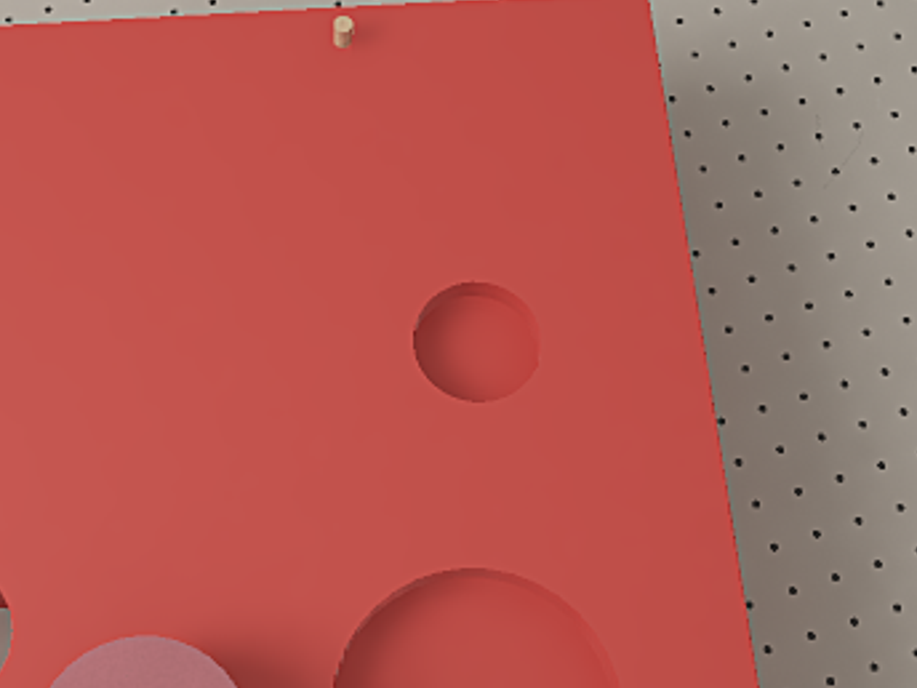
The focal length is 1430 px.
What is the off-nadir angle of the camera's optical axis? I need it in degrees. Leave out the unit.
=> 21
